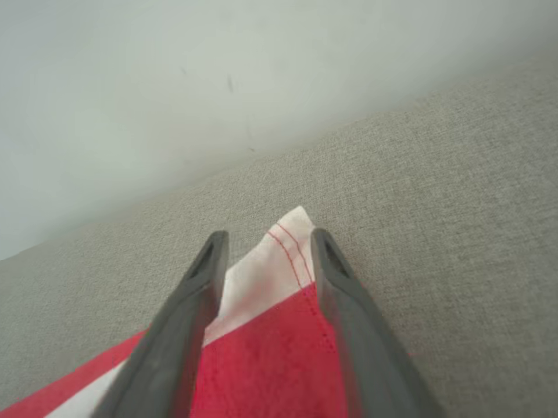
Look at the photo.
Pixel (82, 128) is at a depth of 14.0 inches.
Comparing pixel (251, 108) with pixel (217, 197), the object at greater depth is pixel (251, 108).
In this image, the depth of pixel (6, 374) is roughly 8.5 inches.
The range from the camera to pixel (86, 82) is 12.3 inches.
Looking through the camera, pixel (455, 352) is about 3.6 inches away.
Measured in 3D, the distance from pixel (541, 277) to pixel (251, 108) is 11.9 inches.
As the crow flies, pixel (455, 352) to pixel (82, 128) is 16.9 inches.
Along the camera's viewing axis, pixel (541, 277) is 3.6 inches out.
